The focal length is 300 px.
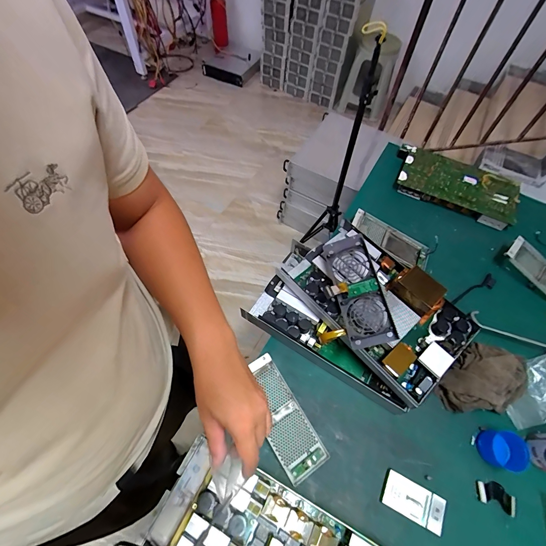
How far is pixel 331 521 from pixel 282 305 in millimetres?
399

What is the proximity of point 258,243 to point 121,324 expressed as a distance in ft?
4.79

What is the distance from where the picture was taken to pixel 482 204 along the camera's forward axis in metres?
0.87

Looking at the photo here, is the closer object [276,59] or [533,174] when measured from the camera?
[533,174]

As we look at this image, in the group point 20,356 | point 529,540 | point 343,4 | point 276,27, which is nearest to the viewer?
point 20,356

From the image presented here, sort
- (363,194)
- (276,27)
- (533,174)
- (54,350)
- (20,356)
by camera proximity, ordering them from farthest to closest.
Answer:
(276,27)
(533,174)
(363,194)
(54,350)
(20,356)

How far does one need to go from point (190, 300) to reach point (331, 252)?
1.269 ft

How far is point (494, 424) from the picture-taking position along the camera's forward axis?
61.0 centimetres

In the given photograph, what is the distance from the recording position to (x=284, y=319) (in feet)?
2.19

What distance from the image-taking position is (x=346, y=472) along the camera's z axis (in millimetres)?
559

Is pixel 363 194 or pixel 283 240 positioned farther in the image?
pixel 283 240

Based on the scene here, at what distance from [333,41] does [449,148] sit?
1.15 metres

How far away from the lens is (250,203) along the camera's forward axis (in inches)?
73.50

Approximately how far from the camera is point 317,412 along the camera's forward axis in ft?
1.99

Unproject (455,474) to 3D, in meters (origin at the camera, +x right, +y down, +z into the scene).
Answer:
(0.343, 0.379, 0.561)

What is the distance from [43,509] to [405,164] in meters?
1.08

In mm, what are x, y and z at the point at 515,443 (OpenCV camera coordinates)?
(450, 316, 554)

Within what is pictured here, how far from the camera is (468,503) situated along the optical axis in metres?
0.54

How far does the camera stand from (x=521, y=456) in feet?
1.78

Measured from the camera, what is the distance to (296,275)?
70.4 centimetres

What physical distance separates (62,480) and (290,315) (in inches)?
18.89

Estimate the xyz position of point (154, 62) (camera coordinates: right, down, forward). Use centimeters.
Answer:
(-91.5, -162.9, 231.0)
